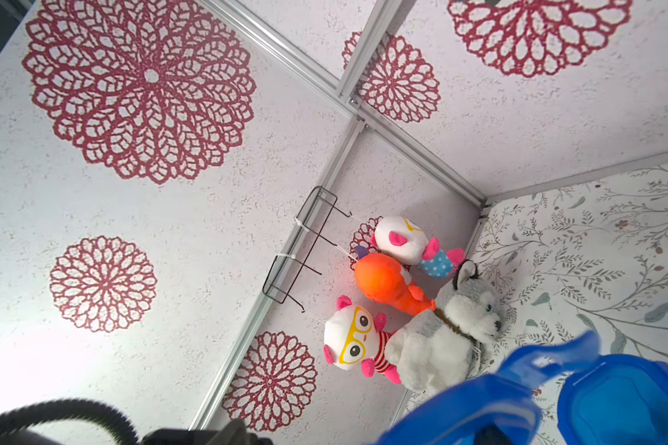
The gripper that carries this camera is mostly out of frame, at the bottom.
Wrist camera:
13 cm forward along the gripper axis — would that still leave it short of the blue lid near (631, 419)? no
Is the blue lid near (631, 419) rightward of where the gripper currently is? yes
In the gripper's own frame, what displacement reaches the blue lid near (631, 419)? 18.2 cm to the right, 9.1 cm down and 7.9 cm forward
